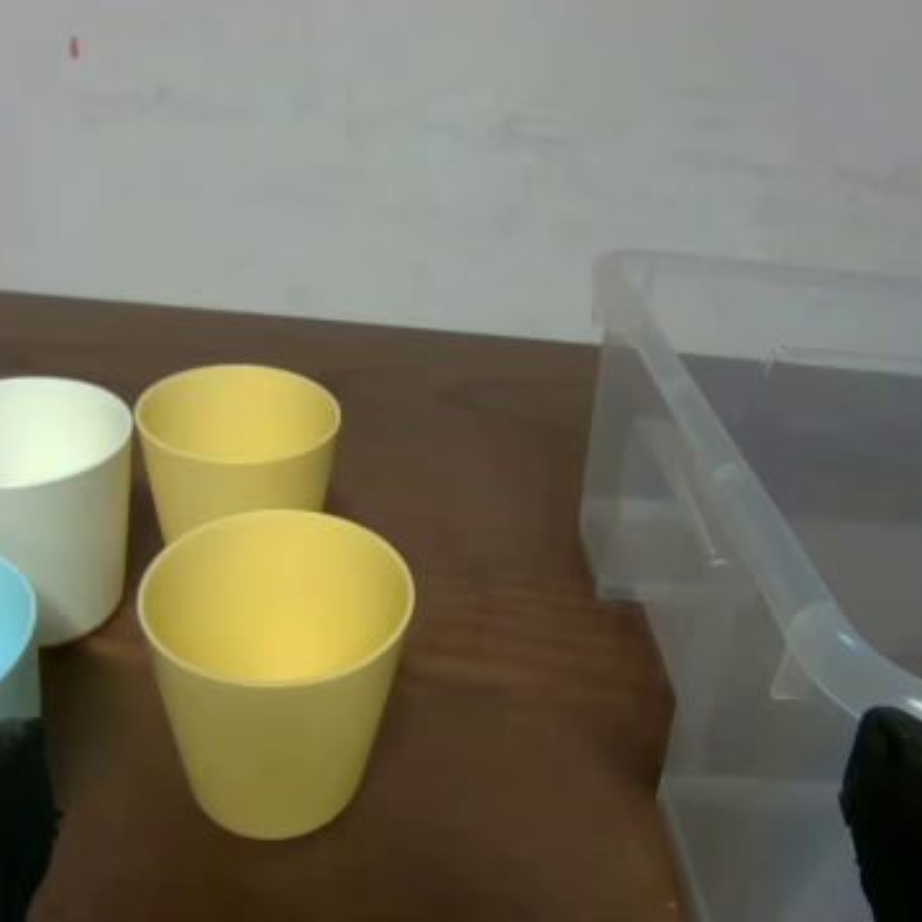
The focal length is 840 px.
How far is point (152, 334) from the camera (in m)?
0.556
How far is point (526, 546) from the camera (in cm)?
40.5
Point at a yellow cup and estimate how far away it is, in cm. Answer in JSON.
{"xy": [277, 592], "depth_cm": 27.3}
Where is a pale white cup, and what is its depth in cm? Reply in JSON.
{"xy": [14, 446], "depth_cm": 32.5}
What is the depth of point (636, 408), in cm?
30.5
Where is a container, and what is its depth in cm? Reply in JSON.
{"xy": [915, 495], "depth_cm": 44.6}
